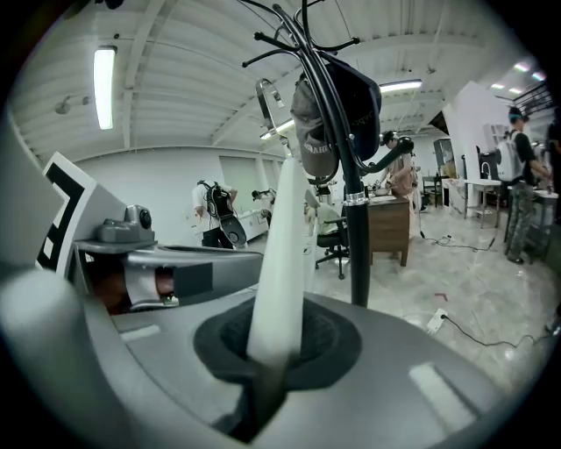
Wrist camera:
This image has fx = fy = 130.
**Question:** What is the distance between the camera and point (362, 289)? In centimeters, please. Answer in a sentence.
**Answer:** From where the picture was taken, point (362, 289) is about 29cm away.

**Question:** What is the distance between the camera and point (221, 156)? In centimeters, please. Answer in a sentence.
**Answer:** From where the picture was taken, point (221, 156) is about 325cm away.

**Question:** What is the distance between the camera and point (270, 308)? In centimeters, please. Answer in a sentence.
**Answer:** From where the picture was taken, point (270, 308) is about 6cm away.

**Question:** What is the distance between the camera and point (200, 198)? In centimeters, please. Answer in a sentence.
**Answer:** From where the picture was taken, point (200, 198) is about 159cm away.

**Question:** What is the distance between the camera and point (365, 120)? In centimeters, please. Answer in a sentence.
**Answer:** From where the picture was taken, point (365, 120) is about 22cm away.

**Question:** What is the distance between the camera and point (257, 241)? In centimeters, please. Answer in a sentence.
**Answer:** From where the picture was taken, point (257, 241) is about 353cm away.

